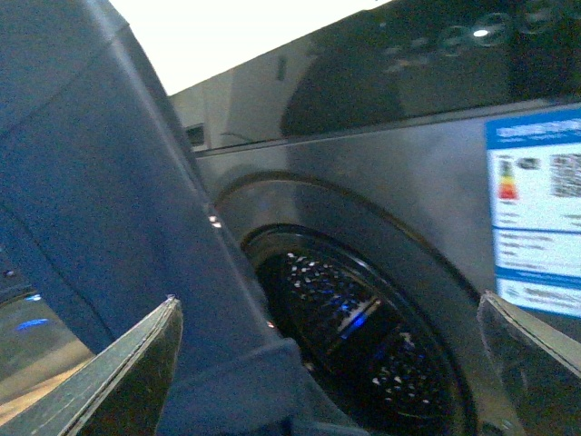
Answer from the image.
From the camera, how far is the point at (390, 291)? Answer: 34.3 centimeters.
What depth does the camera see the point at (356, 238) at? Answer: 34.5 centimeters.
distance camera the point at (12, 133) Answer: 21.4 centimeters.
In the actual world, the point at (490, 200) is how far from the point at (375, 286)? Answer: 15.1 centimeters.
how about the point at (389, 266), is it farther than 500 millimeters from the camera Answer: No.
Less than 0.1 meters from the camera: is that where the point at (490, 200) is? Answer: No.
